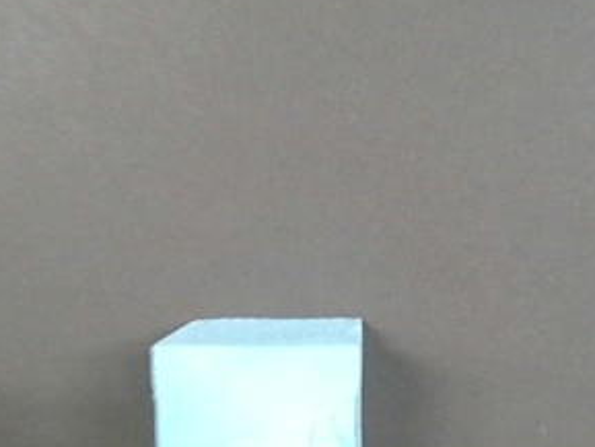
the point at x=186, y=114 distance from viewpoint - 27.3 cm.
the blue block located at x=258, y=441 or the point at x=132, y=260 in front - The blue block located at x=258, y=441.
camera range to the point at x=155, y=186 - 27.3 cm.
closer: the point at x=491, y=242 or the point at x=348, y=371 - The point at x=348, y=371.
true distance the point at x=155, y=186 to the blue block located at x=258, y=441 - 10.1 cm.
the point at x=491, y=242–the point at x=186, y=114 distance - 11.1 cm.
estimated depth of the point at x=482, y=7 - 26.8 cm.
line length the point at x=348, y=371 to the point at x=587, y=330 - 9.9 cm.
